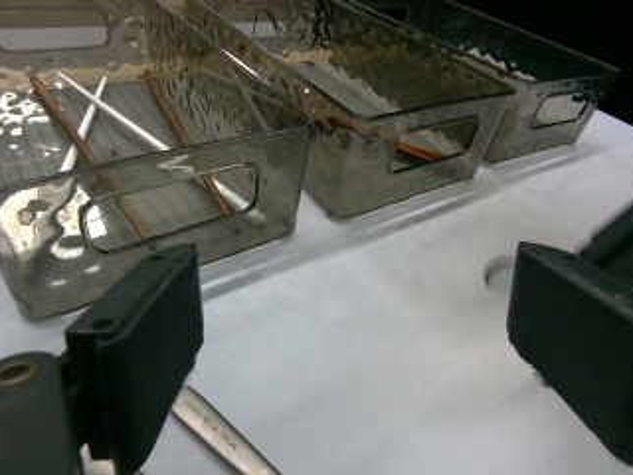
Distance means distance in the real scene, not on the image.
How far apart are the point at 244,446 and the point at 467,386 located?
109 mm

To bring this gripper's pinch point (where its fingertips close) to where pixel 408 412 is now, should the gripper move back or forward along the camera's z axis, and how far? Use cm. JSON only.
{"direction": "forward", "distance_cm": 7.9}

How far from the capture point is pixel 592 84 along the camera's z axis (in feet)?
1.25

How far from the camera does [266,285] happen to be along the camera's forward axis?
0.776ft

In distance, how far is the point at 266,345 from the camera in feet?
0.68

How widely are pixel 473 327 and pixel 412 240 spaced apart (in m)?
0.07

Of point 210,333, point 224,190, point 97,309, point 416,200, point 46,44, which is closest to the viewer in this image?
point 97,309

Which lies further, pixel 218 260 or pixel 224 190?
pixel 224 190

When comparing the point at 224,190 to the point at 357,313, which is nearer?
the point at 357,313

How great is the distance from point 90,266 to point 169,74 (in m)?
0.24

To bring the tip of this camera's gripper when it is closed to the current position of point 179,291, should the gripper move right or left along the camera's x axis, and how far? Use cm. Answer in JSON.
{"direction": "left", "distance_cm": 3.9}

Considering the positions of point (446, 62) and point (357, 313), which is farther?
point (446, 62)

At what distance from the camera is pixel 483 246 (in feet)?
0.96

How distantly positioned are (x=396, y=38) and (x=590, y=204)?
0.23 metres

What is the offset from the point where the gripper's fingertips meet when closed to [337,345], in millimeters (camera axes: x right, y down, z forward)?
(-1, 46, 100)

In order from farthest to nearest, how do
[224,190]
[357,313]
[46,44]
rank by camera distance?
[46,44], [224,190], [357,313]

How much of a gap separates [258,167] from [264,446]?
12.7 centimetres

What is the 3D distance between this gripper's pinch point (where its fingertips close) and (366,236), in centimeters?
16.9

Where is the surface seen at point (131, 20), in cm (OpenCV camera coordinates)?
(-16.2, -18.9, 37.5)

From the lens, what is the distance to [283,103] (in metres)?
0.24

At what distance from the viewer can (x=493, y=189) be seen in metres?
0.35

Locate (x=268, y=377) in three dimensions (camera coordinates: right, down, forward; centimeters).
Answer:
(-2.2, 6.3, 19.5)

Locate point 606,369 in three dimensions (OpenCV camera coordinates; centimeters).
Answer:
(4.8, 2.2, 6.9)

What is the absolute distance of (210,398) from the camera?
183 millimetres

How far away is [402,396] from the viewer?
19.8 centimetres

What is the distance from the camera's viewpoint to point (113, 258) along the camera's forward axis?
0.20 metres

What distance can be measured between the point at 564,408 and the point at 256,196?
18.7 cm
